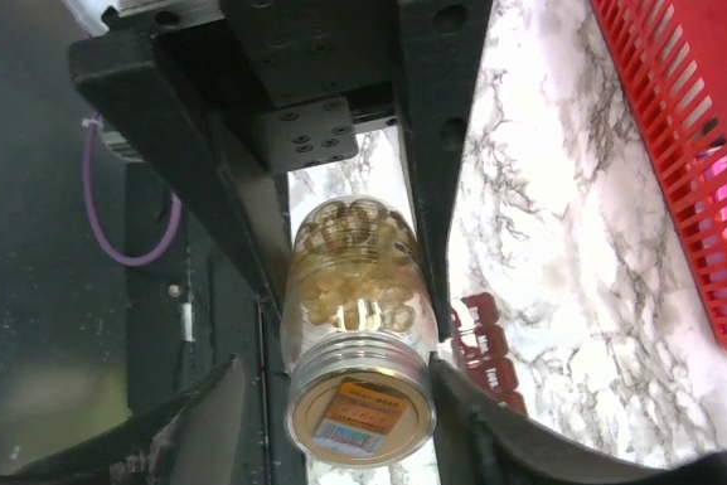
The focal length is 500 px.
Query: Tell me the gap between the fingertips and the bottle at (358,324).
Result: 2.2 centimetres.
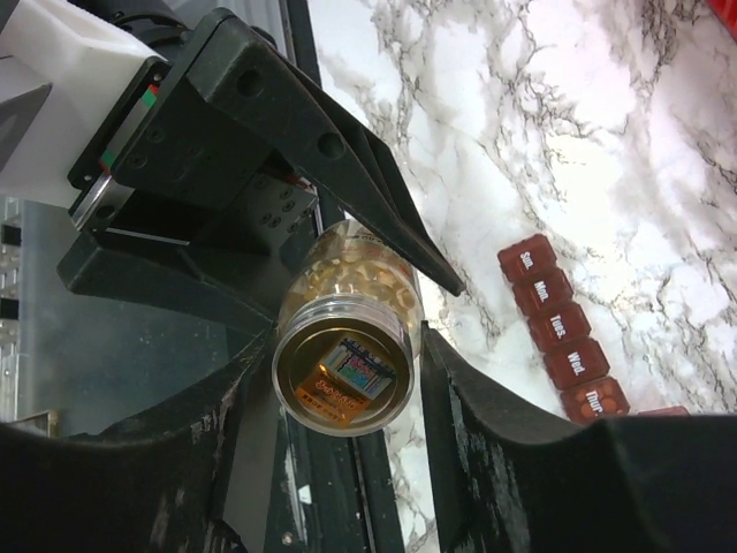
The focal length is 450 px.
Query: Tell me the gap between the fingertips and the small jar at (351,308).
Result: 2.9 centimetres.
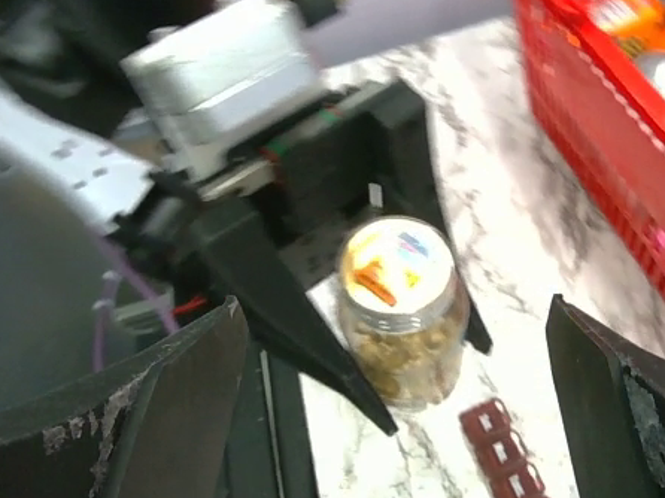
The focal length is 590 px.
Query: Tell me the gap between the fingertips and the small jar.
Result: 4.6 centimetres.
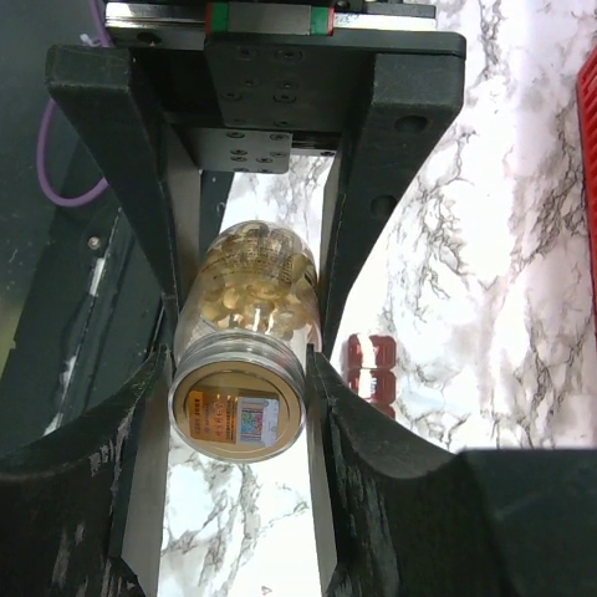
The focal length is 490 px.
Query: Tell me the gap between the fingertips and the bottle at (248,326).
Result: 1.2 centimetres.
